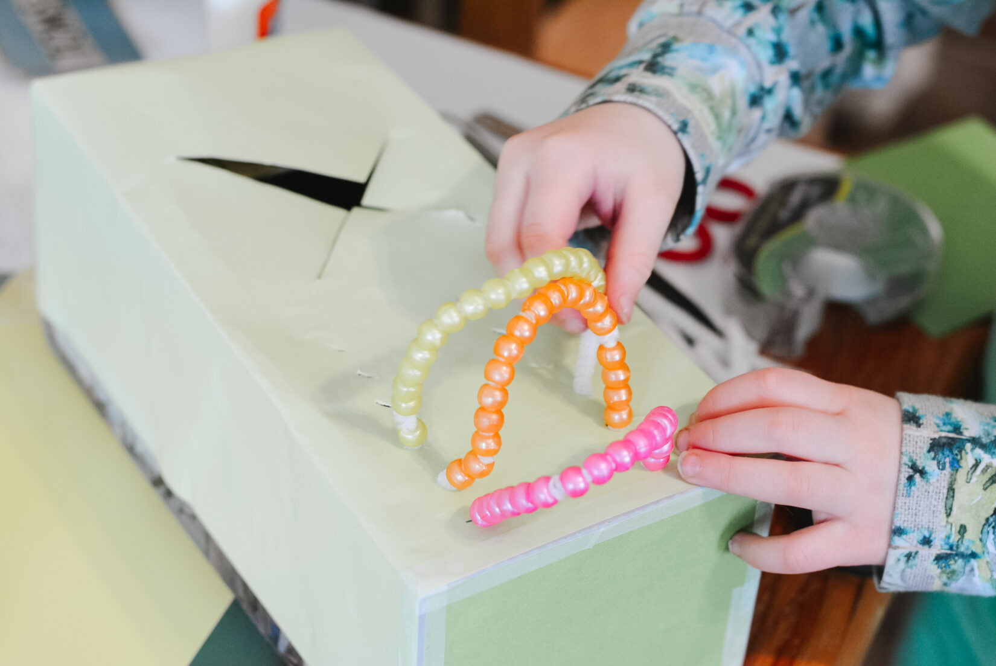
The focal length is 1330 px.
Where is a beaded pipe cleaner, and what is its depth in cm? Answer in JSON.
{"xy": [515, 350], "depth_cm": 38.6}
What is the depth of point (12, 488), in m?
0.502
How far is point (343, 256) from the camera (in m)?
0.473
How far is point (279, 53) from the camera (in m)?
0.568
